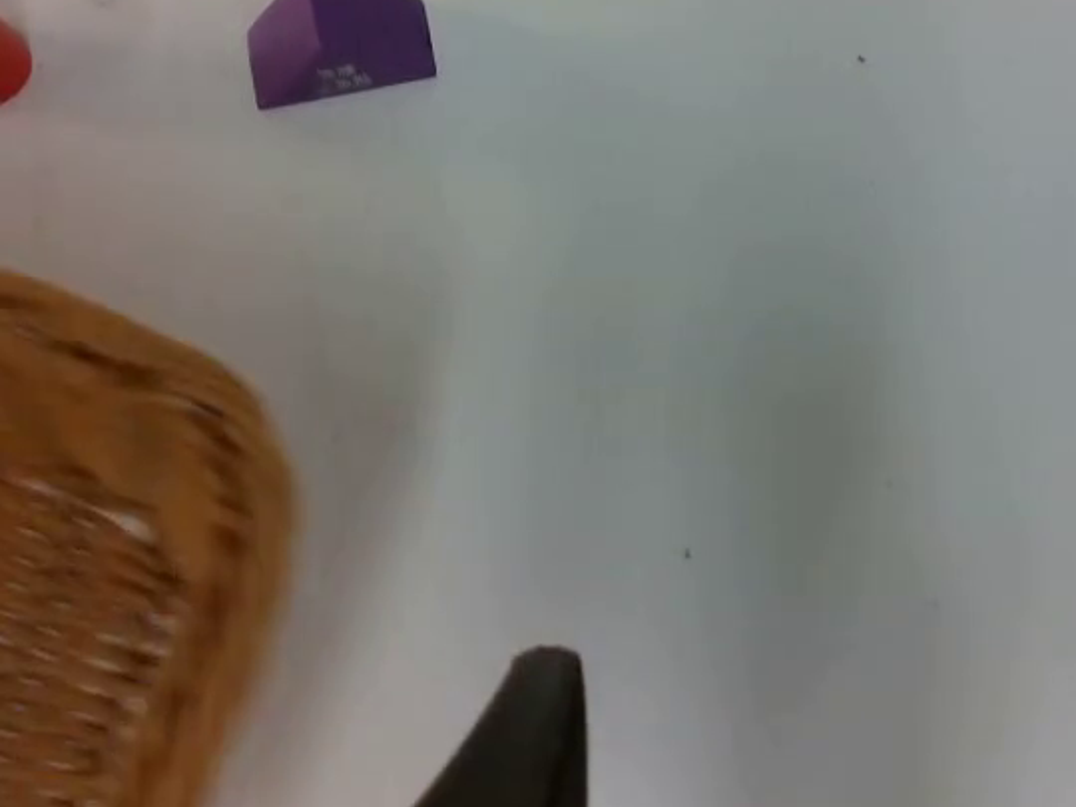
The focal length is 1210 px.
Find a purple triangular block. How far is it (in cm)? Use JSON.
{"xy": [341, 34], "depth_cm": 37.0}
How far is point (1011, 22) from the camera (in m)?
0.393
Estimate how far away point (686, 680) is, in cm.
35.0
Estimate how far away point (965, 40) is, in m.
0.392
